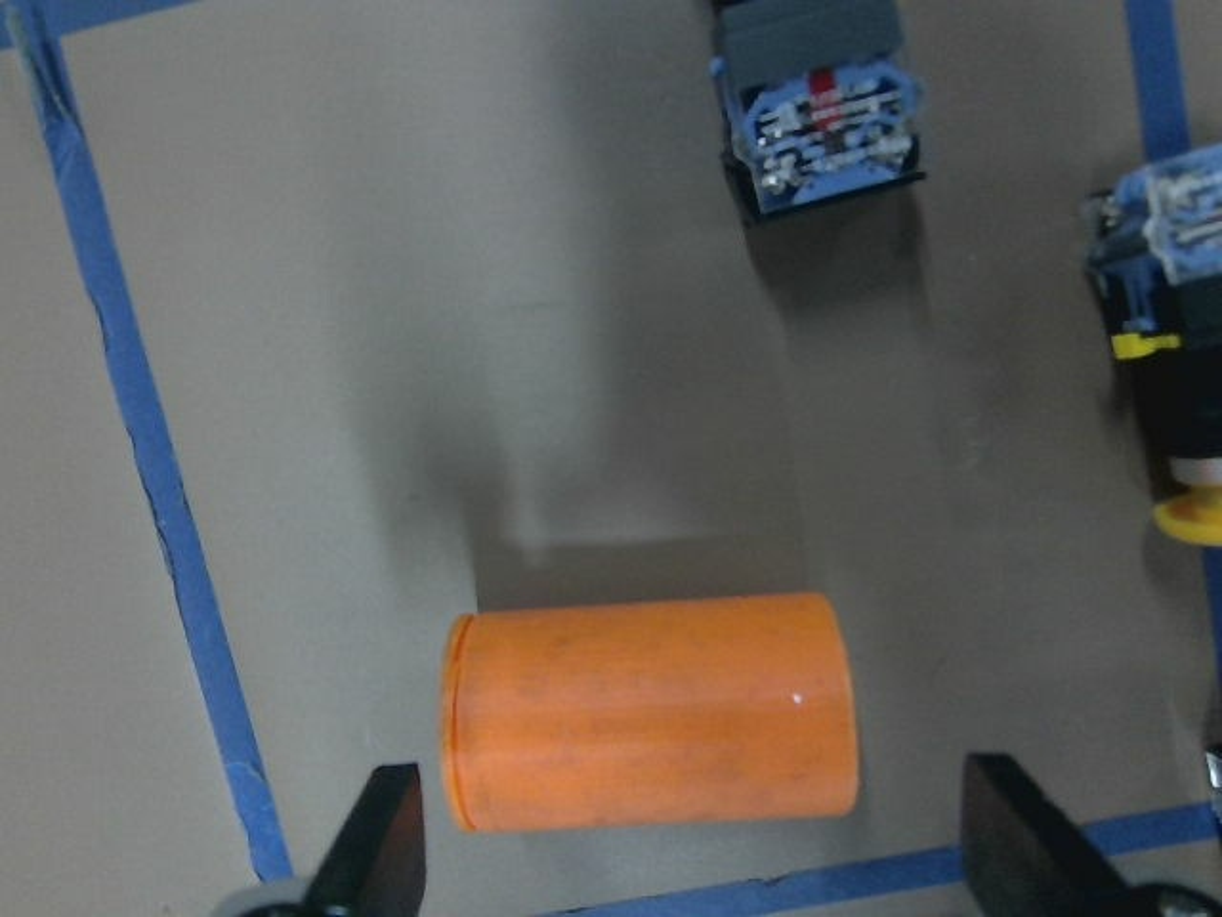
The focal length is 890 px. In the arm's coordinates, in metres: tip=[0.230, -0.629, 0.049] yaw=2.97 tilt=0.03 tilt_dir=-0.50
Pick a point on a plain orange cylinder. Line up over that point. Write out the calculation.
Plain orange cylinder: at (652, 736)
Where the gripper would land: (683, 758)
Gap right in the picture ≈ -0.006 m
Gap up in the picture ≈ 0.004 m
Picture right, in the arm's axes = (cos(yaw), sin(yaw)) = (cos(2.97), sin(2.97)) = (-0.985, 0.171)
Picture up, in the arm's axes = (-sin(yaw), cos(yaw)) = (-0.171, -0.985)
Move = gap right * picture right + gap up * picture up = -0.006 * (-0.985, 0.171) + 0.004 * (-0.171, -0.985) = (0.005, -0.005) m
Target = tip + move = (0.230, -0.629) + (0.005, -0.005) = (0.235, -0.634) m
Length of the move = sqrt(0.005^2 + (-0.005)^2) = 0.007 m
Lined up before moving (within 0.02 m)? 0.007 < 0.02, so yes
